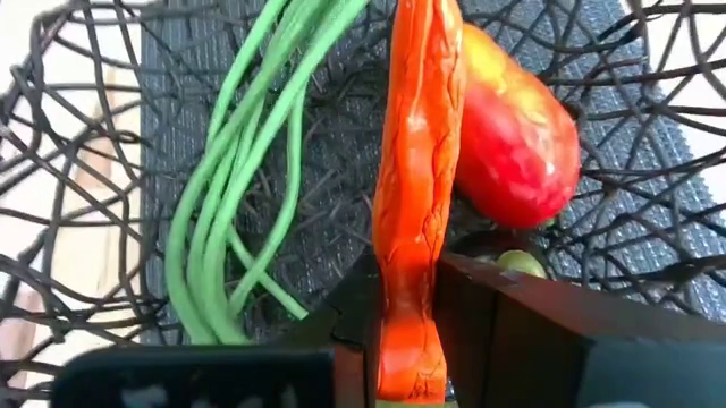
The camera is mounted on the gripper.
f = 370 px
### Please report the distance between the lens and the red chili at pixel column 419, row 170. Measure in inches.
3.5 inches, roughly.

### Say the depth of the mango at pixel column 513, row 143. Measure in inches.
6.7 inches or so.

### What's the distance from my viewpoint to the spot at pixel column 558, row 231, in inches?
Roughly 8.2 inches from the viewpoint.

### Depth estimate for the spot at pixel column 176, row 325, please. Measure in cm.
Roughly 22.3 centimetres from the viewpoint.

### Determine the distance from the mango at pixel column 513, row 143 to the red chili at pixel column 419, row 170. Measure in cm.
10.0 centimetres or so.

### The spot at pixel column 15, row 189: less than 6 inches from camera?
nope

